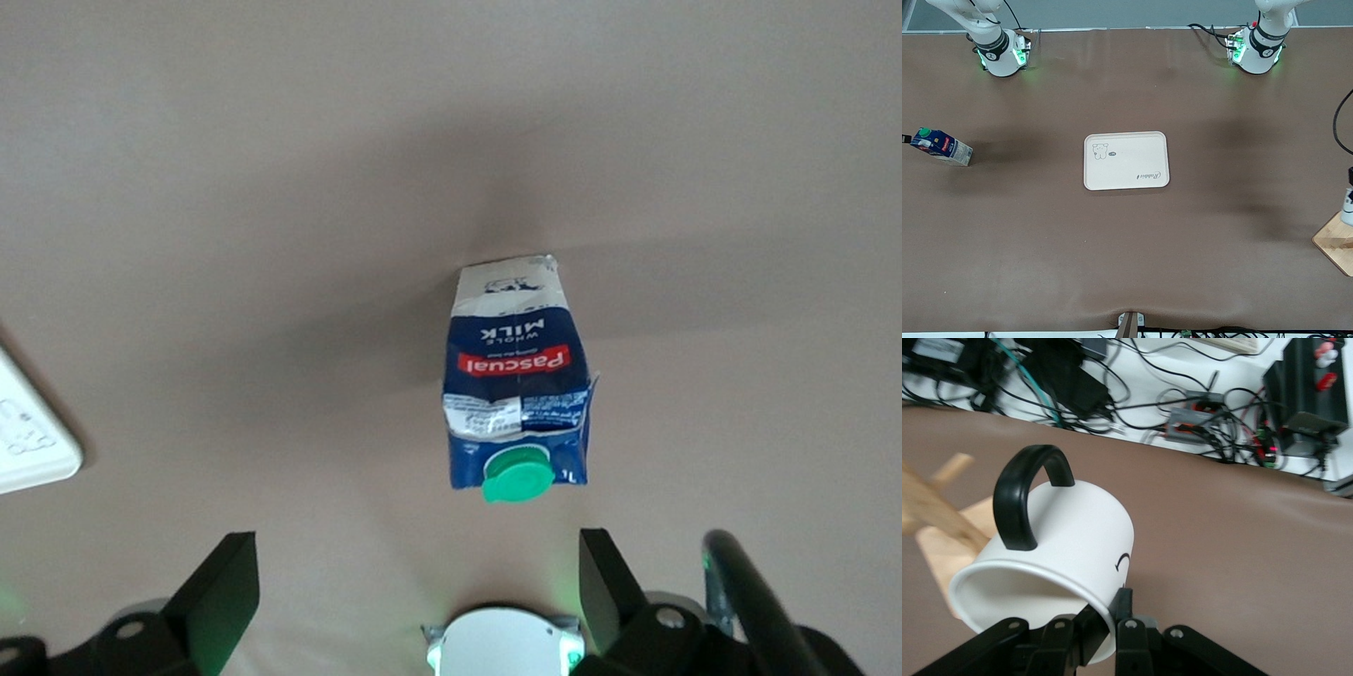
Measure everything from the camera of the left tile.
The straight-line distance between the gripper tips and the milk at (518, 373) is 0.12 m.
